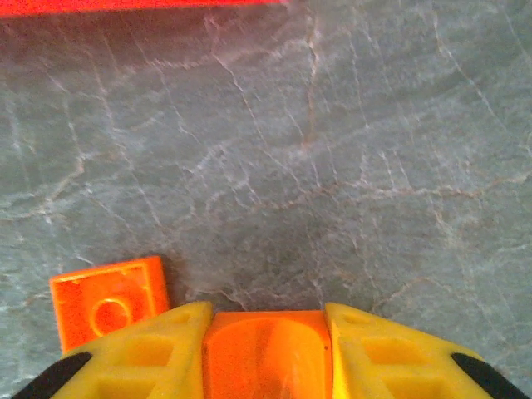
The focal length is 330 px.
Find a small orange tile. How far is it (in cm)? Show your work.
Location: (100, 299)
Endpoints: (55, 315), (166, 292)
Size in pixels = √((166 - 55)² + (315 - 292)²) = 113 px
Physical size ≈ 3.3 cm
Distance from the camera = focal length · physical size / size in pixels = 330 · 3.3 / 113 = 9.6 cm
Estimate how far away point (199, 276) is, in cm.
10.7
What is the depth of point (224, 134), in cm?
10.7
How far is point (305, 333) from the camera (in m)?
0.082
